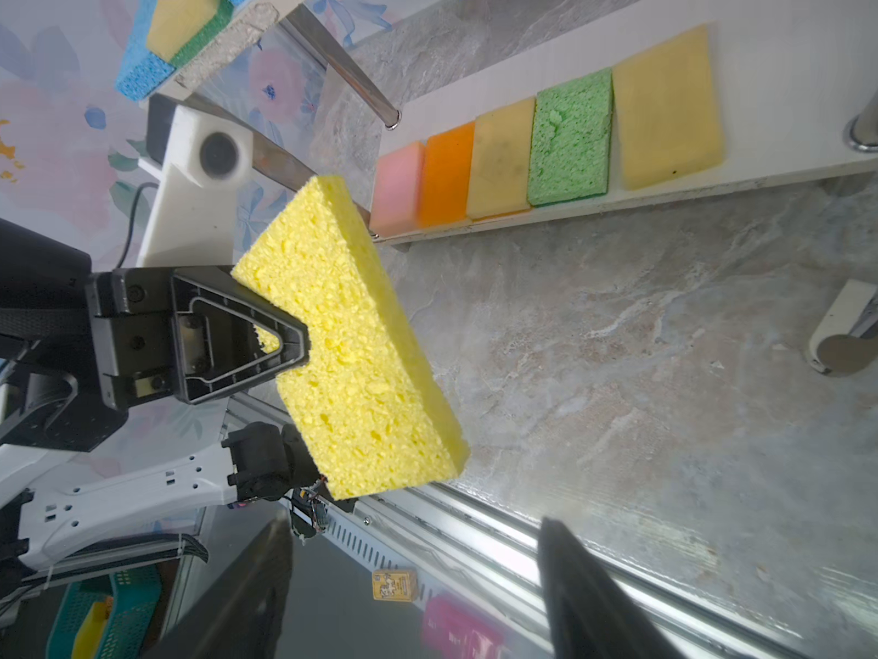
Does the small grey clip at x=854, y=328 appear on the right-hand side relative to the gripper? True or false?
True
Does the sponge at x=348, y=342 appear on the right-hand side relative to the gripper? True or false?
False
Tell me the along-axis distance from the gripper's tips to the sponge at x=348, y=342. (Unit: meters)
0.070 m
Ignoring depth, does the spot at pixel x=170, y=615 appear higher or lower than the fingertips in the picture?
Lower
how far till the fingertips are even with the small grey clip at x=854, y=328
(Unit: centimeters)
18.1 cm
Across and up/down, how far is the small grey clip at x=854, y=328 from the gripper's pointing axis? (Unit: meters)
Right 0.316 m and down 0.031 m
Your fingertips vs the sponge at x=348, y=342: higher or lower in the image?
Lower
